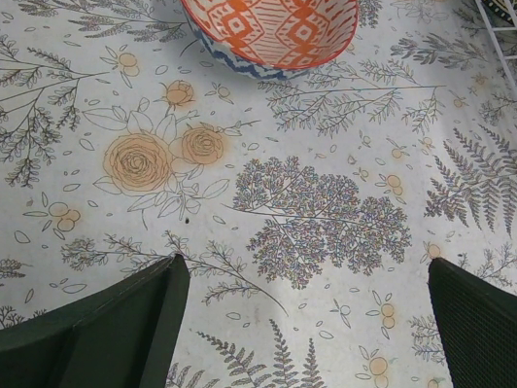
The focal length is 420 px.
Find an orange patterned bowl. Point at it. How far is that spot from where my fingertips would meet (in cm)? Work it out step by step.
Where the fingertips would meet: at (304, 262), depth: about 14.9 cm
Orange patterned bowl: at (273, 19), depth: about 30.6 cm
Ahead = object depth - fingertip depth = 30.6 - 14.9 = 15.7 cm
Right of the fingertips: about -2.5 cm
Down from the fingertips: about -15.8 cm
Distance = sqrt(ahead^2 + right^2 + down^2) = sqrt(15.7^2 + (-2.5)^2 + (-15.8)^2) = 22.4 cm
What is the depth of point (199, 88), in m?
0.283
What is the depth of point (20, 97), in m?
0.241
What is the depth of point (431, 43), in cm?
37.5
